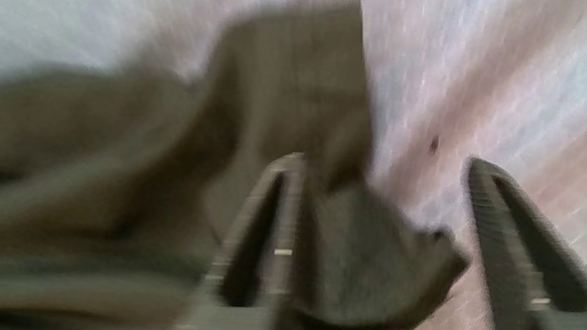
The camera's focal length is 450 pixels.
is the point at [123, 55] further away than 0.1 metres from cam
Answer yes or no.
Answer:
Yes
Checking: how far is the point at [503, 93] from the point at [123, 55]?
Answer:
0.137 metres
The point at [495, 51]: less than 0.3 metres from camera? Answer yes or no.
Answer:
Yes
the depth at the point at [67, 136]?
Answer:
0.129 metres
